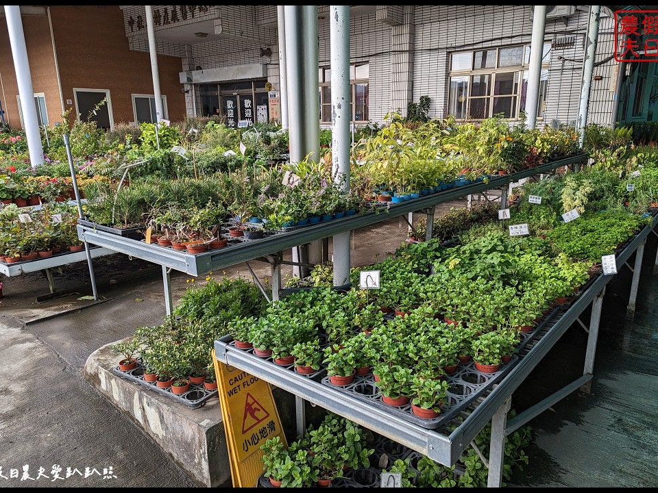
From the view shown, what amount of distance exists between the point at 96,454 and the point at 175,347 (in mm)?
812

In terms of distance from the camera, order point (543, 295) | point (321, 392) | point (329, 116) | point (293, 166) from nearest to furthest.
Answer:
1. point (321, 392)
2. point (543, 295)
3. point (293, 166)
4. point (329, 116)

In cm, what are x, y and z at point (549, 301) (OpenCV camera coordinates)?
(139, 35, 279)

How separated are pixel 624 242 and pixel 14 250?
630 centimetres

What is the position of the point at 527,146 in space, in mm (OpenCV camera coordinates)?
(3008, -1512, 6719)

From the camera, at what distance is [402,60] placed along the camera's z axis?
1313 cm

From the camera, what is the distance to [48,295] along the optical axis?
5299 millimetres

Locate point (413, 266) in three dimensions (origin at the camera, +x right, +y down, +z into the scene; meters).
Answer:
(0.64, 0.15, 3.35)

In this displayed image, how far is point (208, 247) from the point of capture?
281 cm

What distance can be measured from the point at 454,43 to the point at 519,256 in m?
10.9

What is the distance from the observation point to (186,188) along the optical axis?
4.03 metres

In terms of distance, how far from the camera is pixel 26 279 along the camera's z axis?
5.99 metres

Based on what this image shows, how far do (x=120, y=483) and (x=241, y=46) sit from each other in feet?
54.5

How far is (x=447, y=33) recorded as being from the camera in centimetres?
1237

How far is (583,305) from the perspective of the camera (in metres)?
3.05

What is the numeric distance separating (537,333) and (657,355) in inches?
96.2

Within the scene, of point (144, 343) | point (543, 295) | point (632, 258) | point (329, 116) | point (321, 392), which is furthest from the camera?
point (329, 116)

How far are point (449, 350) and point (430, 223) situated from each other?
3308mm

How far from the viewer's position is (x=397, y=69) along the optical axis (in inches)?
523

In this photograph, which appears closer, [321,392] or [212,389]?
[321,392]

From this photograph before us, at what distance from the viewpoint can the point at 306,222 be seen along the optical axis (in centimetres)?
335

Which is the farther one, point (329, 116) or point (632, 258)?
point (329, 116)

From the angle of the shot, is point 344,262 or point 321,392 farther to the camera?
point 344,262
